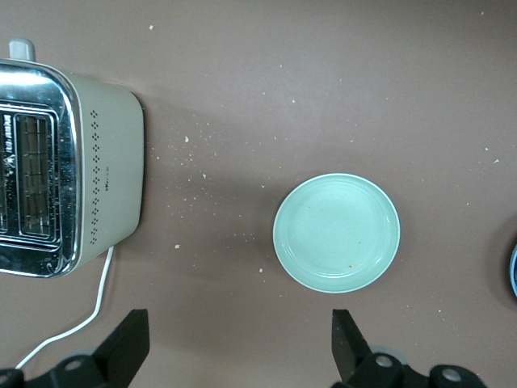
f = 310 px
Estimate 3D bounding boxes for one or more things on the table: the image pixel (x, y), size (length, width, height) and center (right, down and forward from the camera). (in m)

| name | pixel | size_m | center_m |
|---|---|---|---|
| mint green plate | [333, 233] | [0.196, 0.195, 0.017] | [0.126, 0.067, 0.511] |

